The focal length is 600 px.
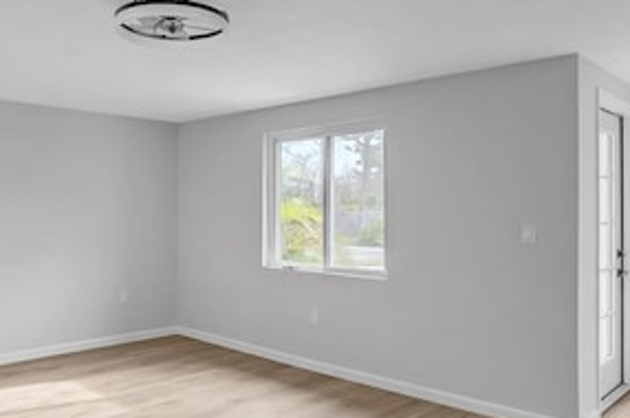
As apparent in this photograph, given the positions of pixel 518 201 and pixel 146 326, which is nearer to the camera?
pixel 518 201

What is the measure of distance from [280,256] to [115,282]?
67.7 inches

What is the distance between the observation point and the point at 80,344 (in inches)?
220

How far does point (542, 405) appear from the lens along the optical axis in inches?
151

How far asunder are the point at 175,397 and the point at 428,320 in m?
1.91

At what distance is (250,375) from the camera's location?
4924 millimetres

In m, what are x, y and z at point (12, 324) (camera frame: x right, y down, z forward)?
(-2.69, 1.02, 5.10)

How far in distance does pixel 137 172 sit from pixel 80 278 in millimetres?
1215

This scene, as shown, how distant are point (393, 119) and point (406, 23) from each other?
157cm

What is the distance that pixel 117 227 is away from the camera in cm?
592

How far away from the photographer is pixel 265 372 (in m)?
5.01

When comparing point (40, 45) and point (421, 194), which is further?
point (421, 194)

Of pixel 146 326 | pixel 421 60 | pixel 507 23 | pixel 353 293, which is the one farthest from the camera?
pixel 146 326

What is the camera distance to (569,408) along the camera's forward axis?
12.3 ft

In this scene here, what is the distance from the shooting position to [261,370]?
16.7ft

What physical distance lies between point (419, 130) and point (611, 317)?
2025mm

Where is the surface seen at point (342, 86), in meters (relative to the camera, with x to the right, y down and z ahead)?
(0.19, -0.92, 4.66)

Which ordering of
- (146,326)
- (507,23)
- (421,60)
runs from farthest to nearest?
(146,326) > (421,60) > (507,23)

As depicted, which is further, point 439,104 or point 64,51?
point 439,104

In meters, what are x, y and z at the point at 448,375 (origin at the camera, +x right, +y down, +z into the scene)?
(0.91, 1.17, 4.29)

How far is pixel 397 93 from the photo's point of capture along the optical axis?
4.63 m

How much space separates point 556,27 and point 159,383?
3.61 m

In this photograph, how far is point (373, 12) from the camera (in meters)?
2.97
